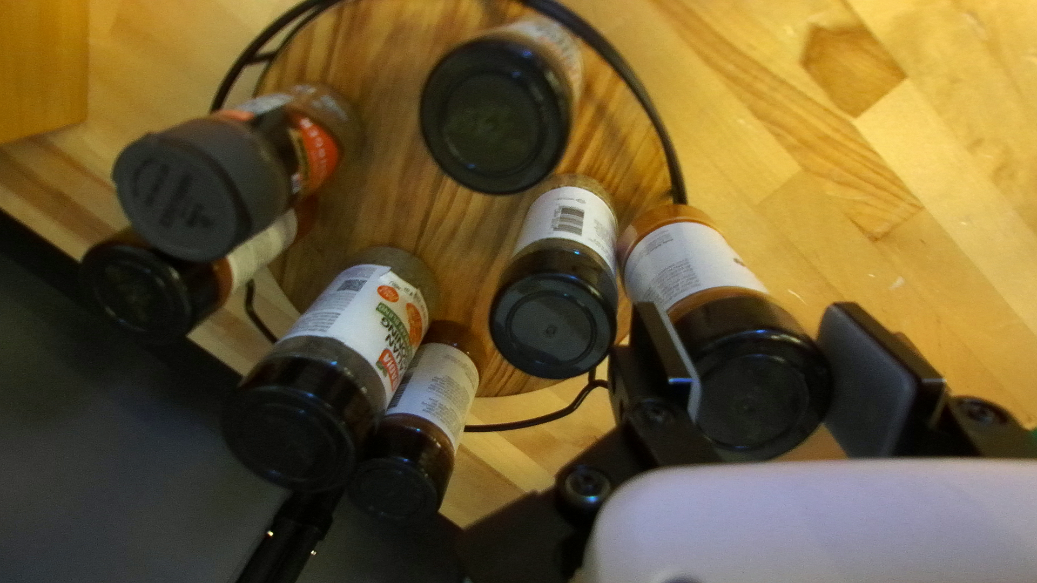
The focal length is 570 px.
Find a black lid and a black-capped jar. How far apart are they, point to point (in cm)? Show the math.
Black lid: at (495, 102), depth ≈ 15.8 cm
Black-capped jar: at (556, 300), depth ≈ 17.7 cm
Difference in the image plane ≈ 5.8 cm
Depth difference = 17.7 − 15.8 = 1.9 cm
Total distance = √(difference in the image plane² + depth difference²) = √(5.8² + 1.9²) = 6.1 cm
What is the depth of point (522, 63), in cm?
15.5
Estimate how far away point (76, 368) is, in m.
0.496
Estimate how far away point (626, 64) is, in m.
0.257
